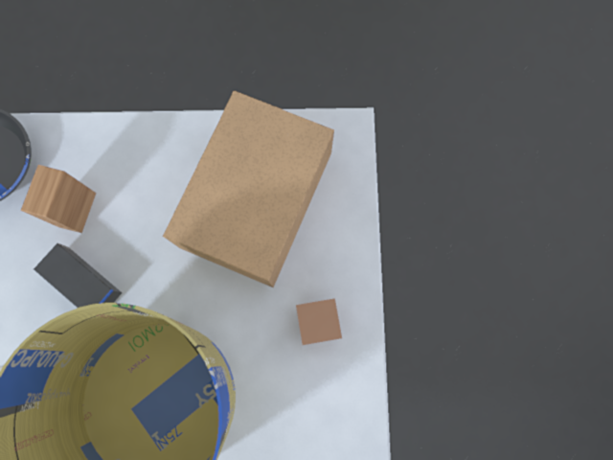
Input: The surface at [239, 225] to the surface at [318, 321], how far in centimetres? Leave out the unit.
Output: 9.8
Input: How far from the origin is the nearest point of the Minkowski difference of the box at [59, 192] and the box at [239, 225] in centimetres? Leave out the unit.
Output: 8.8
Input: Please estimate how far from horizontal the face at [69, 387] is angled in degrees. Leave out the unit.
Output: 85
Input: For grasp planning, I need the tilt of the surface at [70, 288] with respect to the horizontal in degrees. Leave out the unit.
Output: 0
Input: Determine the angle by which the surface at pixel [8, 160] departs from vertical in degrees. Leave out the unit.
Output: 90
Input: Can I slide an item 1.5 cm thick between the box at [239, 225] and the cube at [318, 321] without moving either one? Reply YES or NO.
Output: YES
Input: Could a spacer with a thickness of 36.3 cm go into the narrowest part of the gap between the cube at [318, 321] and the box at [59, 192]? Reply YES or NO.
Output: NO
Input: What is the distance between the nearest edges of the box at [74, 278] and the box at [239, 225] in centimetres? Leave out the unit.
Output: 6.1
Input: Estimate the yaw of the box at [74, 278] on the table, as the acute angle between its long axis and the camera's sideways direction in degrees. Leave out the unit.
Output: 38
